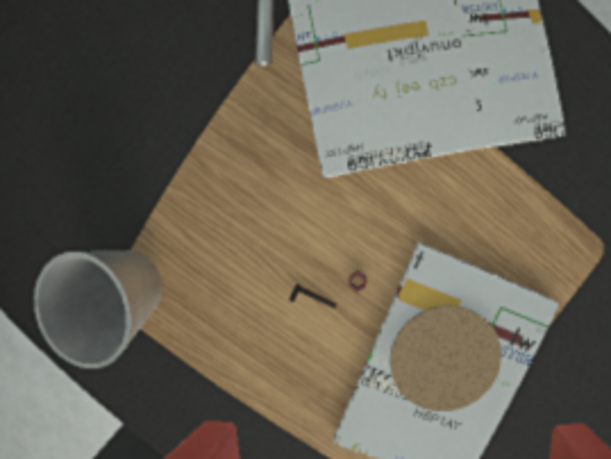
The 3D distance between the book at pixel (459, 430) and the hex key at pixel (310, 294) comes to 161 millimeters.
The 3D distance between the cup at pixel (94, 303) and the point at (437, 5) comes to 325 millimeters.
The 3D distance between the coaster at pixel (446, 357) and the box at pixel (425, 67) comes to 206 millimeters.
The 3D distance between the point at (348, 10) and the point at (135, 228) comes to 226 millimeters.
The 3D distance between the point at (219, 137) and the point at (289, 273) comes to 114 millimeters.
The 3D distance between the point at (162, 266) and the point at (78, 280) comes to 68 millimeters.
